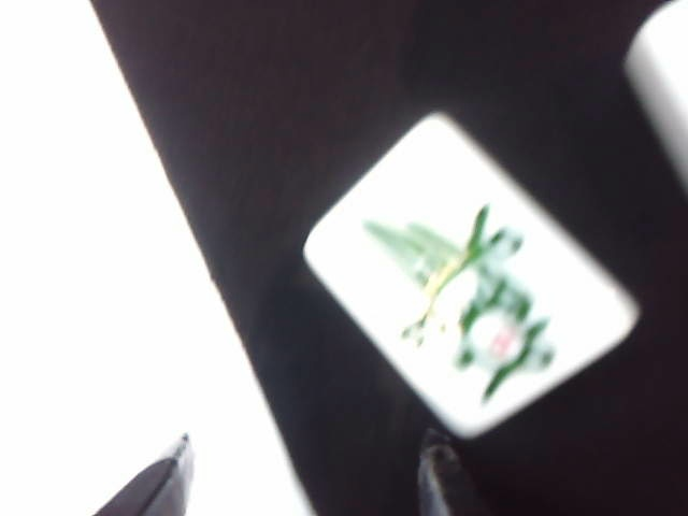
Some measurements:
[INFO] the bird-marked tile width, estimated: 4.2 centimetres
